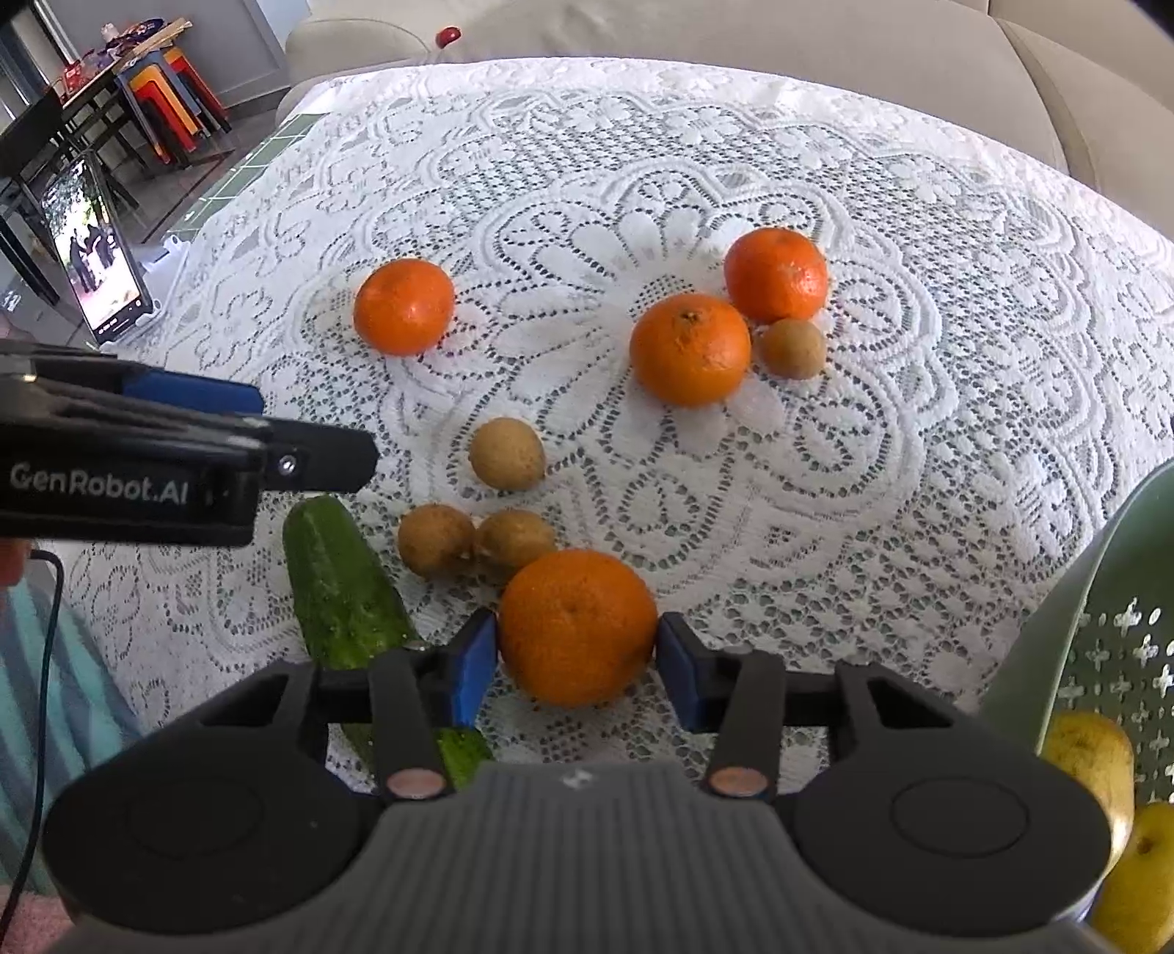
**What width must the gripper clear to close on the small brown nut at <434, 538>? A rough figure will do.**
The small brown nut at <434, 538>: about 3 centimetres.

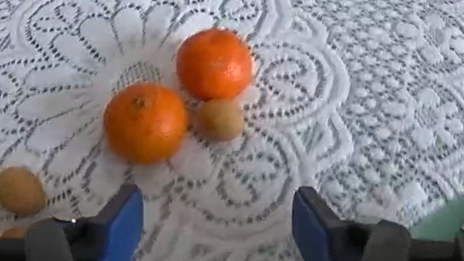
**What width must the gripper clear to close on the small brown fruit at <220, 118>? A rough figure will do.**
The small brown fruit at <220, 118>: about 3 centimetres.

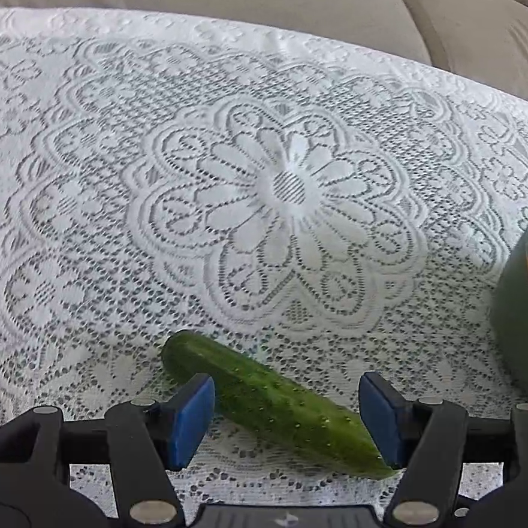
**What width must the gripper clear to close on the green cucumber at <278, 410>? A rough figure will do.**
The green cucumber at <278, 410>: about 4 centimetres.

